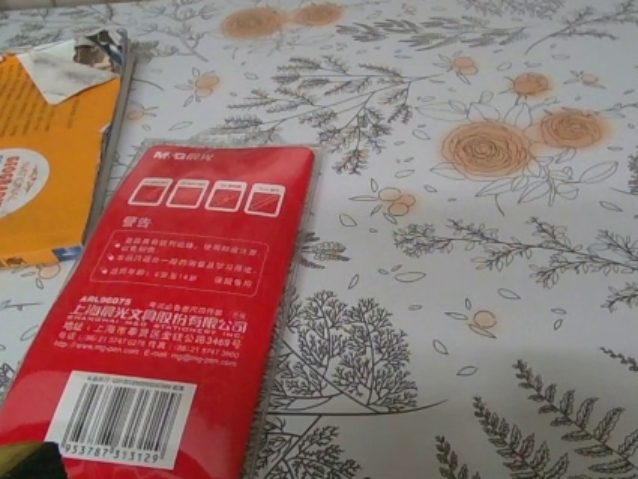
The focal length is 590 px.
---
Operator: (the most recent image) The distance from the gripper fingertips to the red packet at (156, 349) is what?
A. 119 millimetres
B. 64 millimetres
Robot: A.
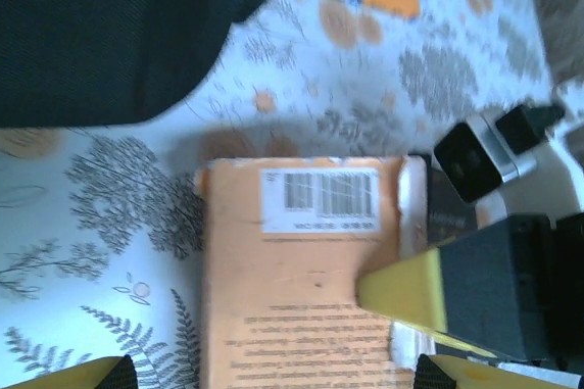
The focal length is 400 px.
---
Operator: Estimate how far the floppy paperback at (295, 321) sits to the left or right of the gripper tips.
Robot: Right: 10 millimetres
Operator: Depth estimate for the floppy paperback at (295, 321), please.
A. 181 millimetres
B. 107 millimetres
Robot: A.
